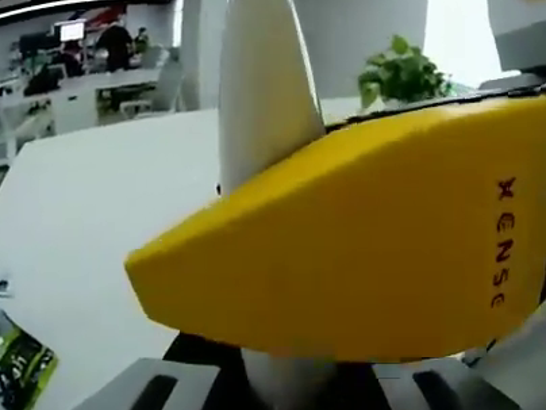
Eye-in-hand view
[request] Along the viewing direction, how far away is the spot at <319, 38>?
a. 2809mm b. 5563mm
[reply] a
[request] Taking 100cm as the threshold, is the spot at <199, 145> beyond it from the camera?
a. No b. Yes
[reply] a
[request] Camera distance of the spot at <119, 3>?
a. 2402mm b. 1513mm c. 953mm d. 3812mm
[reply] d
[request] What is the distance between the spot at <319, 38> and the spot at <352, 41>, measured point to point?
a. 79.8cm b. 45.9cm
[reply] b
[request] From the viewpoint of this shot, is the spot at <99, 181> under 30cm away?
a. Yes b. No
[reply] b
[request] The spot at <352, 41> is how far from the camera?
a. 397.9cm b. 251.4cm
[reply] b
